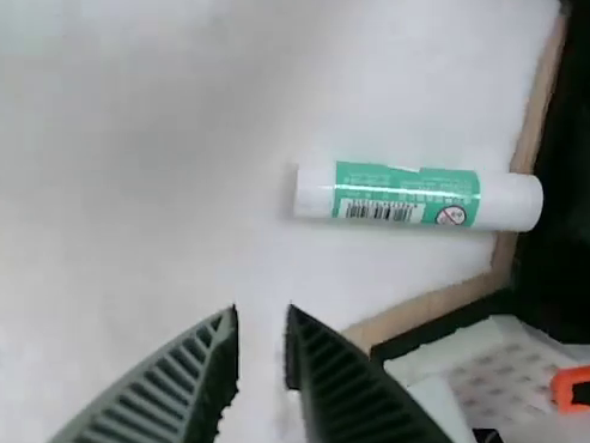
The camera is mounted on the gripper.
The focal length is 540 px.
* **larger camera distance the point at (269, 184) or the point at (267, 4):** point at (269, 184)
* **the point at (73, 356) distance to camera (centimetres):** 22
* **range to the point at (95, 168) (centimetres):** 18
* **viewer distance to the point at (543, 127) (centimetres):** 18
